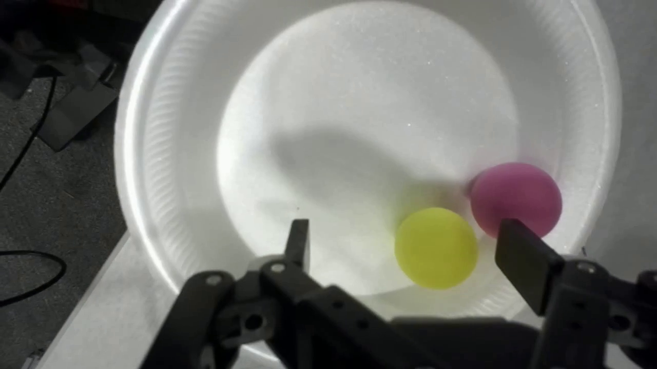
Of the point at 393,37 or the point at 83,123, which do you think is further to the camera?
the point at 83,123

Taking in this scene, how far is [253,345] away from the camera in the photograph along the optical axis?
0.197 m

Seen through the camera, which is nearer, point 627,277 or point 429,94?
point 429,94

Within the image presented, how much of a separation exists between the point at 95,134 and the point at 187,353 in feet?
3.395

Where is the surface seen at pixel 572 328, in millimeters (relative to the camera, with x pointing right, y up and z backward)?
(54, -32, -84)

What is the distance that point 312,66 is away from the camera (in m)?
0.173

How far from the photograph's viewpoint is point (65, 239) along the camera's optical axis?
102.6 cm

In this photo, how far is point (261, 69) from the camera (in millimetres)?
172

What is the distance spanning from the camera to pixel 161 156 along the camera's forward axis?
162mm

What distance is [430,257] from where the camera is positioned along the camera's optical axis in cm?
18.2

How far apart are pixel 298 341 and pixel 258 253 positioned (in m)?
0.109

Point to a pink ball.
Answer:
[519,197]

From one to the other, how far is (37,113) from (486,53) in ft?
3.552

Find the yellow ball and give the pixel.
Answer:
[436, 248]

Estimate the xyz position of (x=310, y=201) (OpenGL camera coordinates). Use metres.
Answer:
(-0.010, -0.009, -0.197)

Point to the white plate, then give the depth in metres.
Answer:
[359,82], 0.177 metres

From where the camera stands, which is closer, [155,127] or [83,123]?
[155,127]

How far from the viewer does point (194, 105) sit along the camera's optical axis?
16.5cm

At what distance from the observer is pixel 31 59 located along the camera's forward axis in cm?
14.7

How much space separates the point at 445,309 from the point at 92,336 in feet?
0.649
